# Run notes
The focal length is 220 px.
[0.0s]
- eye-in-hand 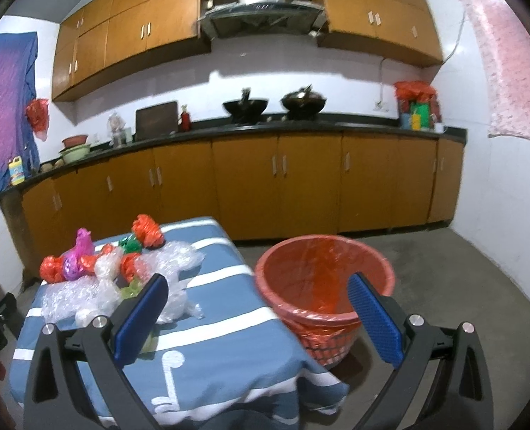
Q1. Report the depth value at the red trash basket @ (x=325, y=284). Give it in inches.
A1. 21.5 inches

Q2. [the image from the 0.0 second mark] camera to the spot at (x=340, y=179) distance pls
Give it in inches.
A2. 48.4 inches

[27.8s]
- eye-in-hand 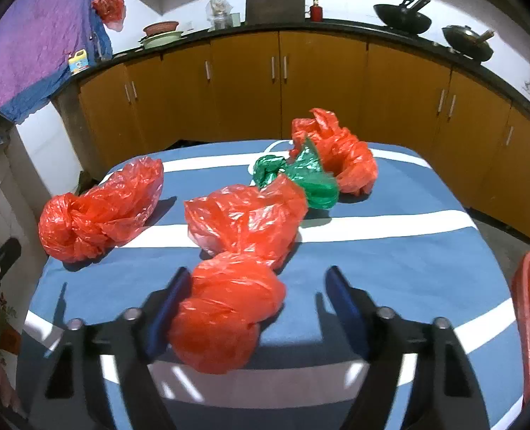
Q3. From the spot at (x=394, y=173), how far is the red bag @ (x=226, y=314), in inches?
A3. 10.6 inches

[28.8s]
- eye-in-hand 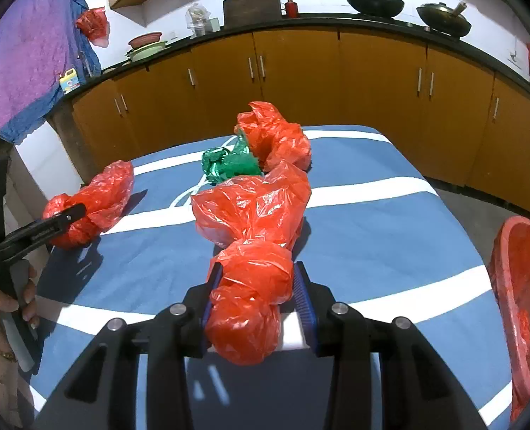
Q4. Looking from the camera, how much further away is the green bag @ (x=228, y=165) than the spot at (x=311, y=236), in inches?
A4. 1.6 inches

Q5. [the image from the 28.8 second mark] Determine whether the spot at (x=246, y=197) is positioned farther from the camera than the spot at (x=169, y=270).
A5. no

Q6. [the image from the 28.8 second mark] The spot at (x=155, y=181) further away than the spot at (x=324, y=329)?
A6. yes

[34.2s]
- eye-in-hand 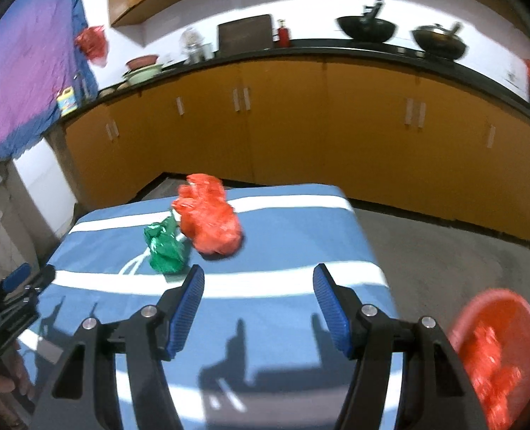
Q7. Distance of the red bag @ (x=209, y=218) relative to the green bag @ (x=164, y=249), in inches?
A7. 2.5 inches

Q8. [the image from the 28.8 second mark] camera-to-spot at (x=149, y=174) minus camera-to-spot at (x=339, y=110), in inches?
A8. -21.7 inches

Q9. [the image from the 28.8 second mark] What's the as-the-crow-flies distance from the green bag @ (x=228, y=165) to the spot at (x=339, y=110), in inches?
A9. 33.3 inches

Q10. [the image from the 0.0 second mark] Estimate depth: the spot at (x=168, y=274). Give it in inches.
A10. 13.1 inches

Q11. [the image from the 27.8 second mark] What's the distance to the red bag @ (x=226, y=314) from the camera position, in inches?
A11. 3.4 inches

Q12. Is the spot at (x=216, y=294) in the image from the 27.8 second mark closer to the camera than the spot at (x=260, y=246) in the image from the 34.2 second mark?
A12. yes

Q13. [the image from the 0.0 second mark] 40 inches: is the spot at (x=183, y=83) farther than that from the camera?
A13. yes

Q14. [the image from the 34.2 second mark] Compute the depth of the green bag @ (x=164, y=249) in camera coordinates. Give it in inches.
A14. 8.9 inches

